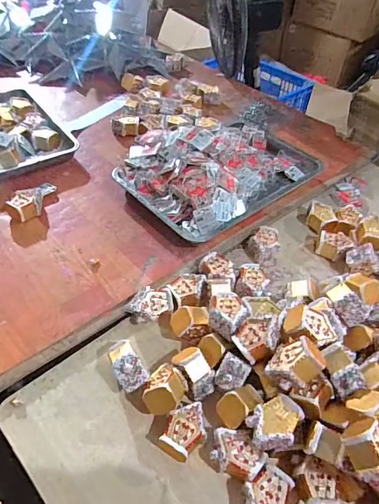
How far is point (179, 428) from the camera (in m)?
0.618
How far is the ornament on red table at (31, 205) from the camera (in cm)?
96.7
